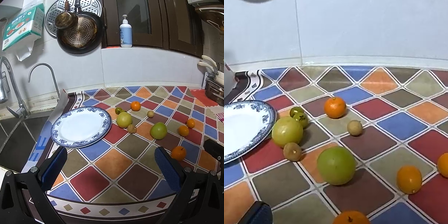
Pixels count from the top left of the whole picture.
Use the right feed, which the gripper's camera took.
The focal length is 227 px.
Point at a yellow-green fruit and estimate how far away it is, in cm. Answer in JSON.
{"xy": [286, 132], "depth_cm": 33.2}
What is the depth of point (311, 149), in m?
0.353
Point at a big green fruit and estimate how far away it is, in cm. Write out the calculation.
Location: (337, 165)
Edge pixels: (329, 147), (344, 184)
Apparent span = √((344 - 329)² + (184 - 147)²) = 40 px
True span ≈ 4.9 cm
Distance = focal length · true span / apparent span = 227 · 4.9 / 40 = 27.8 cm
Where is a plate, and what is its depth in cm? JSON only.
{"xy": [228, 133], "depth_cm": 38.6}
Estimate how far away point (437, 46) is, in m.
0.515
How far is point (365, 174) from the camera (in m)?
0.310
